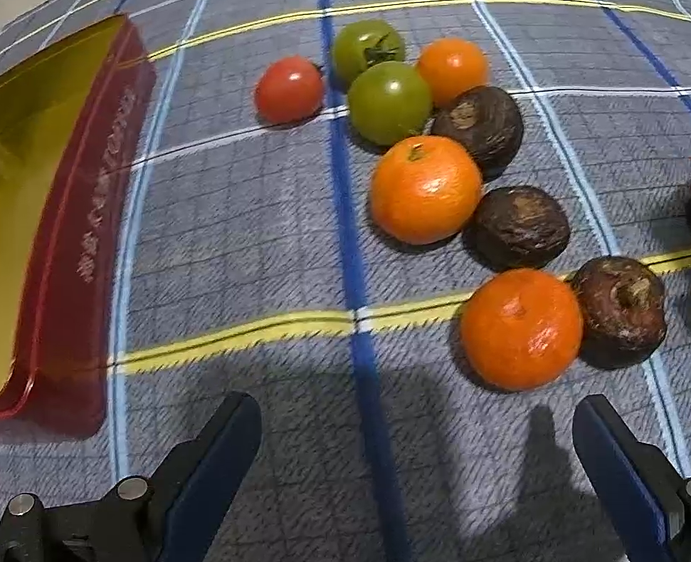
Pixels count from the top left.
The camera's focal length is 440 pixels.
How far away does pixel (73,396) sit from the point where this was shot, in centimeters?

13.3 centimeters

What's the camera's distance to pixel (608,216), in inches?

6.2 inches

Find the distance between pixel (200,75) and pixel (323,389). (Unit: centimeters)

20.6 centimeters

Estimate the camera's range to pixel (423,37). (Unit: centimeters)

22.9 centimeters

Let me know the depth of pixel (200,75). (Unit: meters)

0.239 meters

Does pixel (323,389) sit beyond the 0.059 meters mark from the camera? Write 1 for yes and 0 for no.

1

